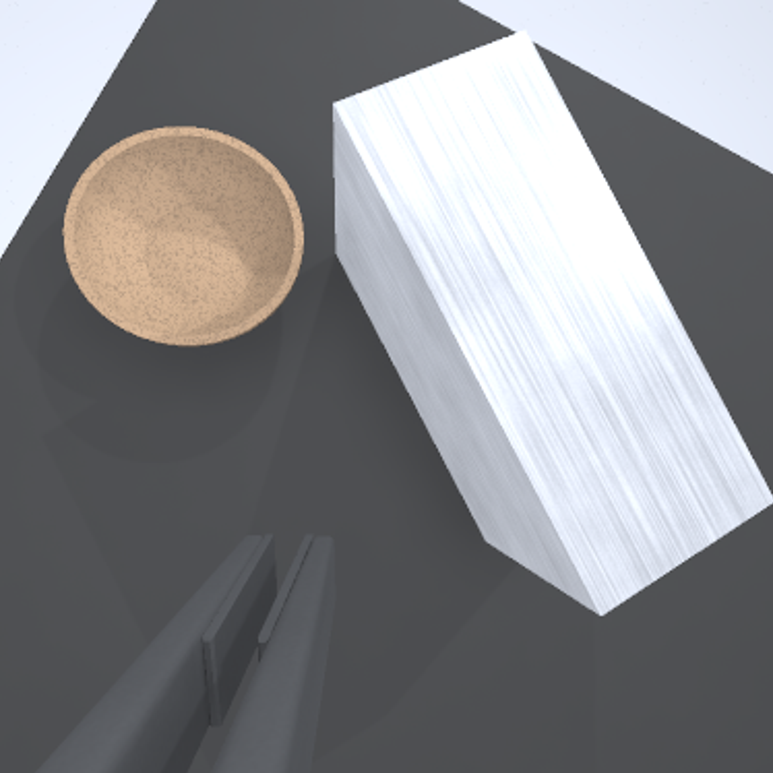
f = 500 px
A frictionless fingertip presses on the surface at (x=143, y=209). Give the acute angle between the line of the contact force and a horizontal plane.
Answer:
56°
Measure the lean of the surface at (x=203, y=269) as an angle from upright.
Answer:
90°
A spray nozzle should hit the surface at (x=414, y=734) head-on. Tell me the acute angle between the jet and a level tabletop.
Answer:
90°
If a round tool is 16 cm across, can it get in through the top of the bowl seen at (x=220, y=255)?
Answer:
no
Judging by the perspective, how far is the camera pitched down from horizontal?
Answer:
81°
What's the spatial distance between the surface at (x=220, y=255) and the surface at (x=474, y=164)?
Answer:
16 cm
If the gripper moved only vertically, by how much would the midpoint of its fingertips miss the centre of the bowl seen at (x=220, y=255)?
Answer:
14 cm
